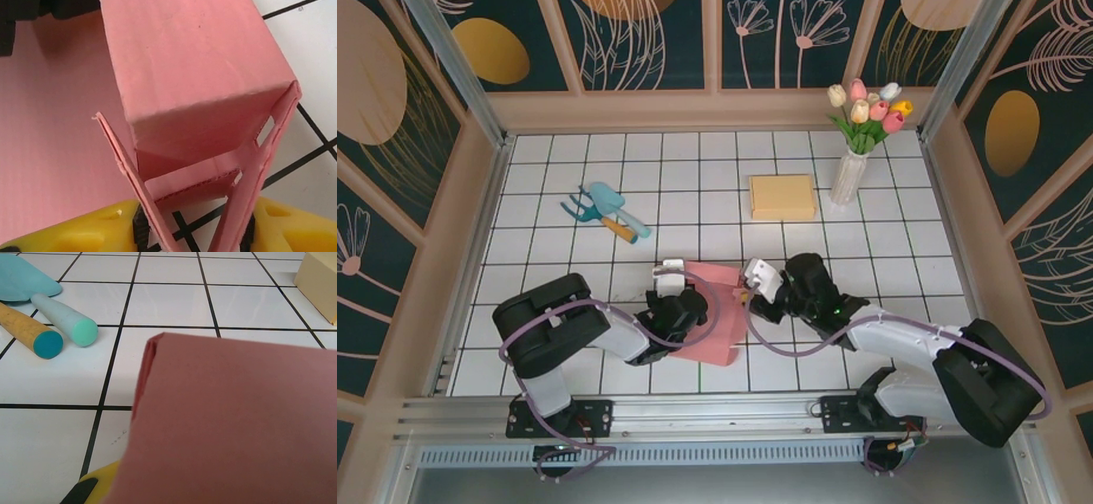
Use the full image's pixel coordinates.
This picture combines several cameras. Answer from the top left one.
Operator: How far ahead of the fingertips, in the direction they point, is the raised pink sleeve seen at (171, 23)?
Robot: Roughly 0.8 centimeters.
